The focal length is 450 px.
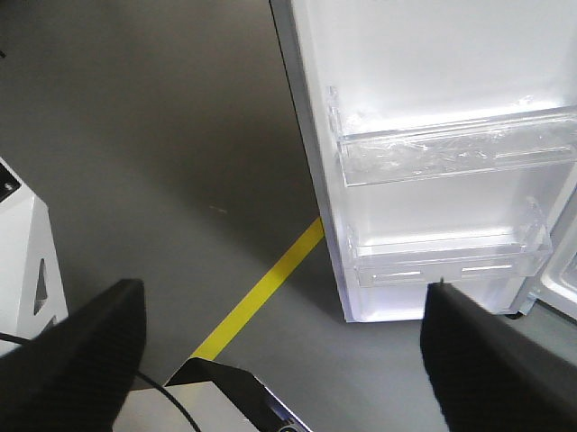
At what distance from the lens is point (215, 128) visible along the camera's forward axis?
167.6 cm

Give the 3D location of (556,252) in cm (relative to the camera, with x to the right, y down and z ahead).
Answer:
(41.8, 7.4, 70.0)

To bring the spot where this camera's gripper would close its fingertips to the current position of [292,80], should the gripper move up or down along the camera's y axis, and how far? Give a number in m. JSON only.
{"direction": "up", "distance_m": 0.163}

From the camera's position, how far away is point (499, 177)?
0.615 meters

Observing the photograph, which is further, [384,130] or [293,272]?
[293,272]

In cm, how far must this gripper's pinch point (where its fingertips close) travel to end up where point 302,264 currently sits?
111.4

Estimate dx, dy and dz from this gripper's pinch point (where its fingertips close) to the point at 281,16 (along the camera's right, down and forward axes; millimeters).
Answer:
(-7, -203, 286)

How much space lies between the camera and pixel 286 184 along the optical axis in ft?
4.682

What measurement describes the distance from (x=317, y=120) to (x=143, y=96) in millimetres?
1622

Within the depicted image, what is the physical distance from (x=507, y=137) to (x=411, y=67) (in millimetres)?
127

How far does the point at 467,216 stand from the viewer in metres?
0.666

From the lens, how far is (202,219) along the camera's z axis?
1.418m

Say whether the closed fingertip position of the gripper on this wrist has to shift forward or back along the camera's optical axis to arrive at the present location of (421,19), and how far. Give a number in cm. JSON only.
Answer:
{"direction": "forward", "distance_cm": 30.5}

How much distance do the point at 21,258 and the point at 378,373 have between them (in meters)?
0.793

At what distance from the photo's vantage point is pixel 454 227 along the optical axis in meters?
0.694

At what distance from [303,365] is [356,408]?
151mm

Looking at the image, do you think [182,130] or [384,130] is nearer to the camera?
[384,130]

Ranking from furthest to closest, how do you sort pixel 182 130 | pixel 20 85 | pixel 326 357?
pixel 20 85
pixel 182 130
pixel 326 357

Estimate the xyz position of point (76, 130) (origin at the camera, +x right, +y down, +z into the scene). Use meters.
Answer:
(-0.899, -0.314, 1.884)

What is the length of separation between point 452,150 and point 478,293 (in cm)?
43.4

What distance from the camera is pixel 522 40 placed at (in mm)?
442

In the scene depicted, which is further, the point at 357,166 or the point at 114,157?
the point at 114,157

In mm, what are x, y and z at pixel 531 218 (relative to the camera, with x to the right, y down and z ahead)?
(357, 19, 661)

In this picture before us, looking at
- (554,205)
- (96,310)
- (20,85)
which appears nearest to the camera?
(96,310)

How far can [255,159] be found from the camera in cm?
152.8

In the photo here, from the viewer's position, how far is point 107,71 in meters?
2.110

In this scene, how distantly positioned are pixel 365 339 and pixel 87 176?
1.206m
